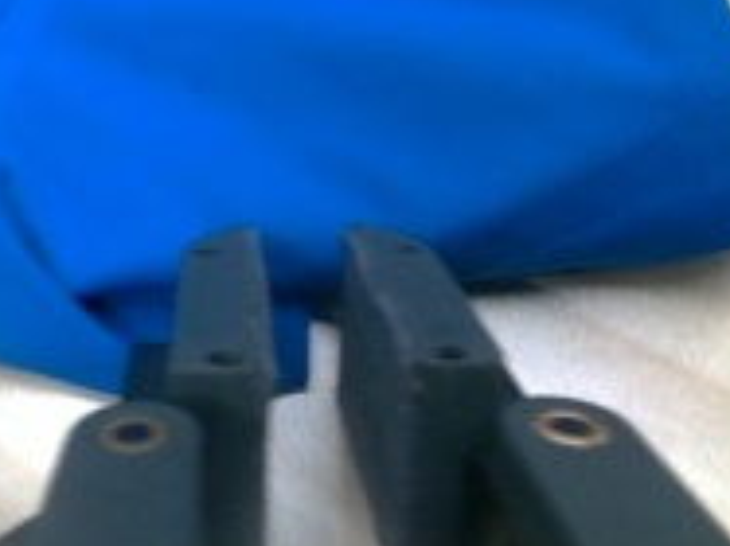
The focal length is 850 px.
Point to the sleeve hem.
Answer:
(290, 349)

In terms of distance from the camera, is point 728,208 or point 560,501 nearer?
point 560,501

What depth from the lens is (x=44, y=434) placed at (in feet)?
0.311

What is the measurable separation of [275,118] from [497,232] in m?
0.038

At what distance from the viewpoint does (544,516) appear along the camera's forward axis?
64 mm

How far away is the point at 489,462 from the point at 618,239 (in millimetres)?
43

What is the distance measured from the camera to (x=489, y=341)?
7.9 cm

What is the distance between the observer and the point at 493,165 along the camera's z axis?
0.371 ft

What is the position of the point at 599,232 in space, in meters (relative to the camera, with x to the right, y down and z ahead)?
(0.027, -0.005, 0.107)

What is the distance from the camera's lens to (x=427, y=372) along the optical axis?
75 mm

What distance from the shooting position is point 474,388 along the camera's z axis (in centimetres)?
7.6

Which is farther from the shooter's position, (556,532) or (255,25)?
(255,25)

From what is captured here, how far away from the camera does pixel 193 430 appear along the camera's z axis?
2.74 inches

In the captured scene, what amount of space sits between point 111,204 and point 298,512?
0.049 metres

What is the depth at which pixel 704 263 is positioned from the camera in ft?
0.357

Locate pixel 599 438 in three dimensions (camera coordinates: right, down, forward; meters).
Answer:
(0.018, 0.013, 0.072)

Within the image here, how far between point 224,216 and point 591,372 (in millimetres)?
54

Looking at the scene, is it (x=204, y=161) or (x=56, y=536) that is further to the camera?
(x=204, y=161)
